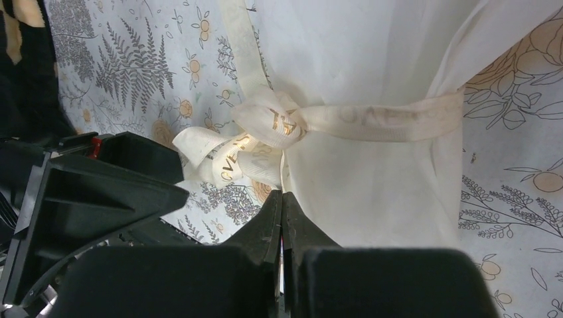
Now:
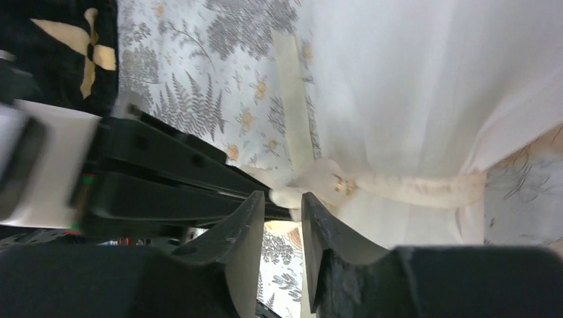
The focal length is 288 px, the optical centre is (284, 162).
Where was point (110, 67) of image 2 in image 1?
[38, 24]
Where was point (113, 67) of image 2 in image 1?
[42, 24]
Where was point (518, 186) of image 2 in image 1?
[504, 110]
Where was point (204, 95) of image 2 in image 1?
[145, 45]
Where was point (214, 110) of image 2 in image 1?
[159, 61]
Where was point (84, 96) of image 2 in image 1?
[14, 61]
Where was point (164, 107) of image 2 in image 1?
[106, 66]
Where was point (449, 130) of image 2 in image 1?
[417, 42]
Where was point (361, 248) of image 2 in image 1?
on the gripper
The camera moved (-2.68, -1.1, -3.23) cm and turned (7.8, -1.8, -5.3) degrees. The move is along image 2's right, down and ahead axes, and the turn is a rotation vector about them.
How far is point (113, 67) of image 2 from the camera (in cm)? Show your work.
Same point in image 1: (42, 24)
Lens distortion: small
Corrected for the turn = (42, 24) rotated by (-7.8, 1.8, 5.3) degrees = (81, 53)
Parallax in x = 81 − 113 = -32 px
Pixels from centre = 81 − 284 = -203 px
Depth = (focal length × move right − pixels from centre × move ahead) / parallax = (288 × (-2.68) − (-203) × (-3.23)) / (-32) = (-771.84 − 655.69) / (-32) = -1427.53 / (-32) = 44.6 cm
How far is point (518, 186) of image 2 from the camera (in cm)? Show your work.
Same point in image 1: (504, 110)
Lens distortion: small
Corrected for the turn = (504, 110) rotated by (-7.8, 1.8, 5.3) degrees = (518, 170)
Parallax in y = 170 − 186 = -16 px
Pixels from centre = 170 − 162 = 8 px
Depth = (focal length × move down − pixels from centre × move ahead) / parallax = (288 × (-1.1) − 8 × (-3.23)) / (-16) = (-316.8 − (-25.84)) / (-16) = -290.96 / (-16) = 18.2 cm
